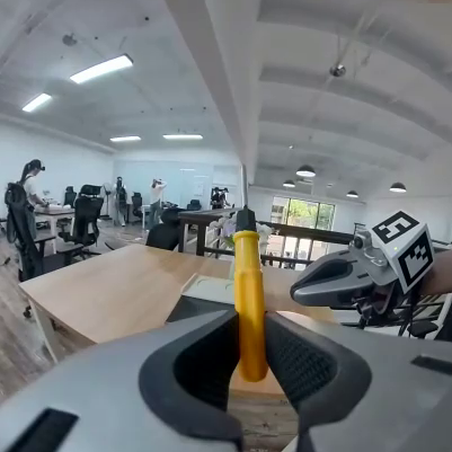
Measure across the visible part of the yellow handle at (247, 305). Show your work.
Real size ≈ 1.9 cm
Edges: (234, 306), (264, 305)
Size in the image = √((264 − 234)² + (306 − 305)²) = 30 px
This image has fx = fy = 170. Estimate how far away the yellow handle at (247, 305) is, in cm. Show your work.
Depth = focal length × real size ÷ size in the image = 170 × 1.9 ÷ 30 = 10.8 cm
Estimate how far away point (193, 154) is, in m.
4.962
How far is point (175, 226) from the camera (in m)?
1.212
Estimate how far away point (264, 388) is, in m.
0.285
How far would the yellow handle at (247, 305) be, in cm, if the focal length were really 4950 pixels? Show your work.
Depth = focal length × real size ÷ size in the image = 4950 × 1.9 ÷ 30 = 313.5 cm
